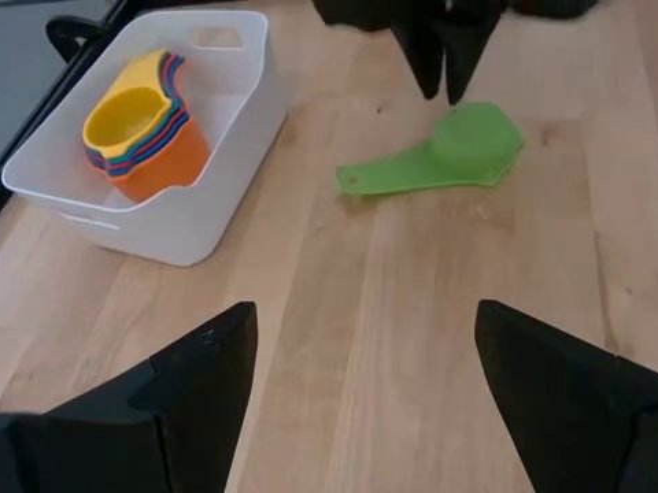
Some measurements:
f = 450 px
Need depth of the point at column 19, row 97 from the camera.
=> 83.3 inches
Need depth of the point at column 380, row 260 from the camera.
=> 11.6 inches
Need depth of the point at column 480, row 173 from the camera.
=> 12.2 inches
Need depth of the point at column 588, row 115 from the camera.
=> 12.8 inches
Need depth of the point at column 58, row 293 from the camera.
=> 13.3 inches
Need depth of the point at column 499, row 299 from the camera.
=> 10.4 inches
